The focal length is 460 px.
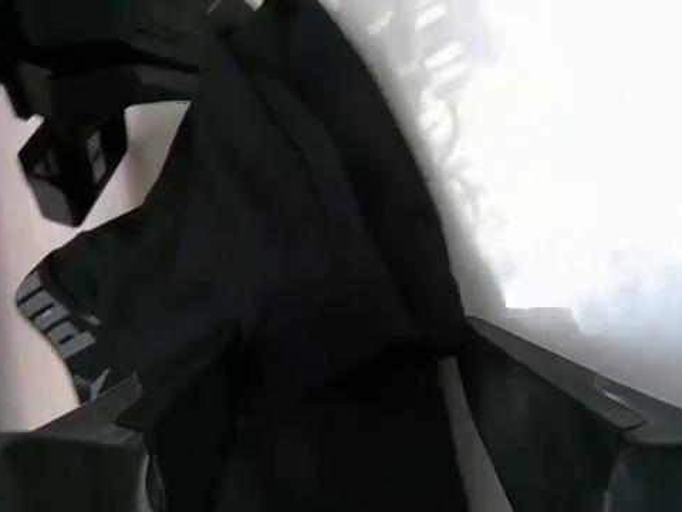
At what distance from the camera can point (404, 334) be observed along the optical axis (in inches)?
4.70

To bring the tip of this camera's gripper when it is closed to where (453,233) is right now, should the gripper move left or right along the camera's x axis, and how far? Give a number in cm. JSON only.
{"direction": "right", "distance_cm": 3.0}

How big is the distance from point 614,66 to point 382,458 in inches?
4.31

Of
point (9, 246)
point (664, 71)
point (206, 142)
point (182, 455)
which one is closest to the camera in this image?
point (182, 455)

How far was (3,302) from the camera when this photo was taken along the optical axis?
1.062 feet

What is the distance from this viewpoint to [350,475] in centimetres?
12.2

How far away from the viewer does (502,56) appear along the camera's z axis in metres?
0.125

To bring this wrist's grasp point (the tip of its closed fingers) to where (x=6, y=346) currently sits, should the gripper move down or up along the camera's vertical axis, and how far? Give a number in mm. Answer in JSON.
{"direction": "down", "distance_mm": 47}

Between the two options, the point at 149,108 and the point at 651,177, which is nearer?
the point at 651,177

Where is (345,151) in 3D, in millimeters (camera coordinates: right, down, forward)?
(1, -31, 136)

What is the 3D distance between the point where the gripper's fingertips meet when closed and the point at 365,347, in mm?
15

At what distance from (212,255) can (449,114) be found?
0.287 ft

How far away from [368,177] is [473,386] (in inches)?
2.52

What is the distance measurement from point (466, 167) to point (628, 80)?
1.56 inches

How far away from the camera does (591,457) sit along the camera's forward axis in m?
0.065

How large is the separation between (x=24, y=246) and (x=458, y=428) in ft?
1.043

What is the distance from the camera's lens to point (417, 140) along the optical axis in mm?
139

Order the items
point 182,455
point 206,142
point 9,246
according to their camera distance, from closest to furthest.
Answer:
point 182,455 → point 206,142 → point 9,246

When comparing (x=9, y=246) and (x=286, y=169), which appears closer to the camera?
(x=286, y=169)

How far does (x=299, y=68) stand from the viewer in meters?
0.146

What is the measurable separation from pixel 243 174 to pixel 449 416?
95 millimetres

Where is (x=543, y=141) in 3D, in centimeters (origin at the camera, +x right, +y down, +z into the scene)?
(5.0, -2.8, 11.8)

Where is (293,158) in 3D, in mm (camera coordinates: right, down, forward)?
(-15, -30, 140)

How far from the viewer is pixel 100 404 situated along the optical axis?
6.4cm

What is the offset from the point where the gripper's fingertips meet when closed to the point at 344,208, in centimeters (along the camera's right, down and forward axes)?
(-0.1, -3.3, 2.0)

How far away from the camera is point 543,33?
0.391ft

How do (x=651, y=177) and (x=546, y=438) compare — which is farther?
(x=651, y=177)
